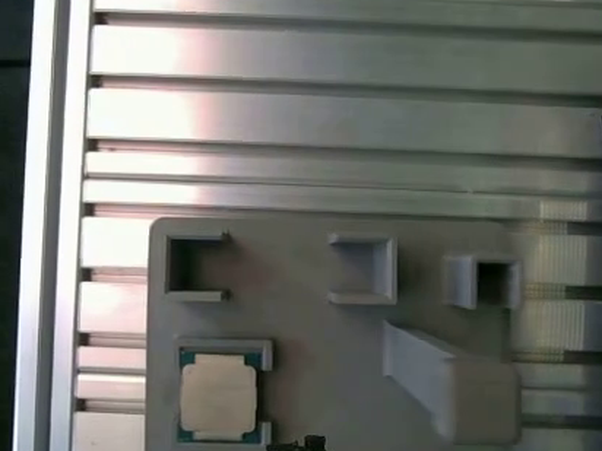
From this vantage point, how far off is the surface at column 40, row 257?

13.6in

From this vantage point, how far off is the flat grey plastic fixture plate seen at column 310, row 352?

13.6in

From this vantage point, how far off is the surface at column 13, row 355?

45.5in

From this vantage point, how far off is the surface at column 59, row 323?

13.5in

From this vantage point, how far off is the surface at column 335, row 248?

13.8in

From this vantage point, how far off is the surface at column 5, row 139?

47.1in

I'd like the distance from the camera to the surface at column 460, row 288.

12.9in

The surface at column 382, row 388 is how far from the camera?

13.7in

